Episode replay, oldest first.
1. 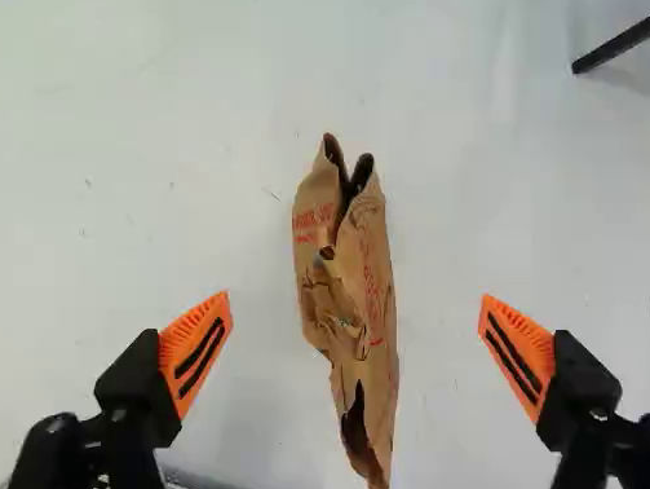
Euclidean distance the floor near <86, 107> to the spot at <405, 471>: 39.0 in
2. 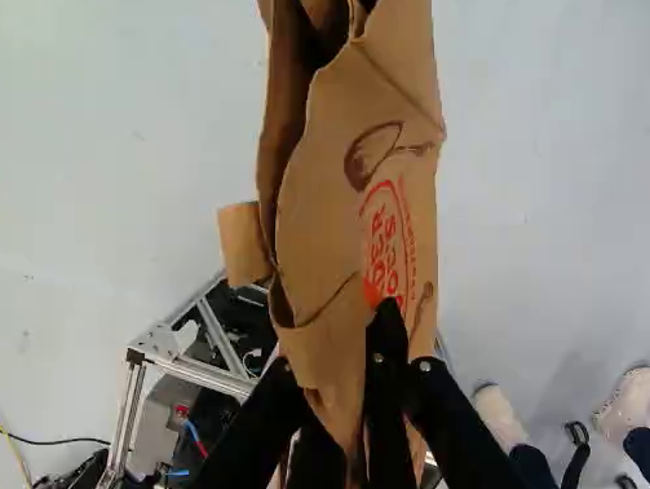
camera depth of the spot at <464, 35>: 28.7 in
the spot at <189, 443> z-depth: 22.7 in
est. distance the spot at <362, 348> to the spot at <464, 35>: 35.2 in
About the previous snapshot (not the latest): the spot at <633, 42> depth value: 21.0 in
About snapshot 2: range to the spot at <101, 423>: 49.3 in
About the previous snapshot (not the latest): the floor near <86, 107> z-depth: 24.4 in
